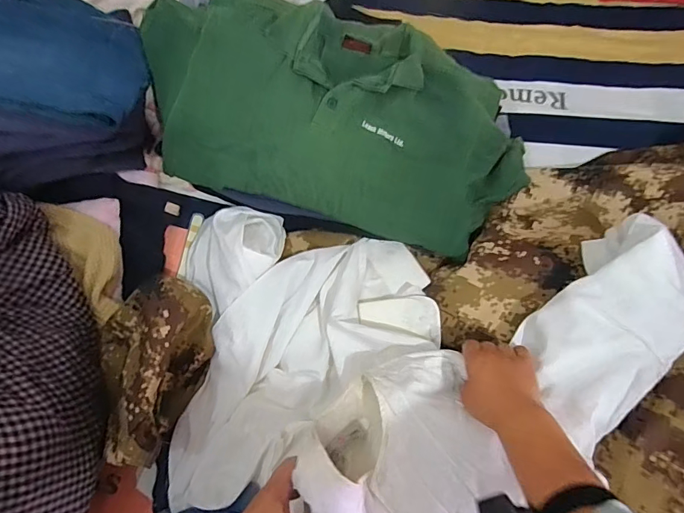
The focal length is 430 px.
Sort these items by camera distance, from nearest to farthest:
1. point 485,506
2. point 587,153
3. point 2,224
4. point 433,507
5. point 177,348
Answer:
point 485,506, point 433,507, point 2,224, point 177,348, point 587,153

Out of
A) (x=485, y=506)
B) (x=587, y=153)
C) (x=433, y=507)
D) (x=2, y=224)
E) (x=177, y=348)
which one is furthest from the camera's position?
(x=587, y=153)

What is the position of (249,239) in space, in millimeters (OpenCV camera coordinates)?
(-155, -29, 716)

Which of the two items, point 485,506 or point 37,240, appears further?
point 37,240

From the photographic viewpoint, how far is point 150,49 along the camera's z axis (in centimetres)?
69.7

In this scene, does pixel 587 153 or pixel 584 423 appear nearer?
pixel 584 423

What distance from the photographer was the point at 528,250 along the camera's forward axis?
2.174ft

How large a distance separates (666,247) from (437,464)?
400mm

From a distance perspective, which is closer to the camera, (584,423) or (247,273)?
(584,423)

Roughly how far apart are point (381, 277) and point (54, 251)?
52.5 centimetres

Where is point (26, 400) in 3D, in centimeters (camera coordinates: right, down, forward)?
(-39.9, 18.2, 54.7)

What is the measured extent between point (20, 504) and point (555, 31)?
1249 mm

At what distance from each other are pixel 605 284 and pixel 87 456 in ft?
2.450

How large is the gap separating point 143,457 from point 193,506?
14.0cm

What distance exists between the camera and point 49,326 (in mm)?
629

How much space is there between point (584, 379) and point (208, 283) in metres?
0.588

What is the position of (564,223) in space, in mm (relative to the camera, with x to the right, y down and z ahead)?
(366, -54, 708)

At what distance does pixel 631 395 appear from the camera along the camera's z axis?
21.51 inches

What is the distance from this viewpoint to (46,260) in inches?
26.43

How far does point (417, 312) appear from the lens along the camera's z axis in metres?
0.663

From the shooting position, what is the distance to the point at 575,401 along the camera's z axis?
0.528 meters

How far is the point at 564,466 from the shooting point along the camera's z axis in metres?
0.384

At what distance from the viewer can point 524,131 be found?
0.863m
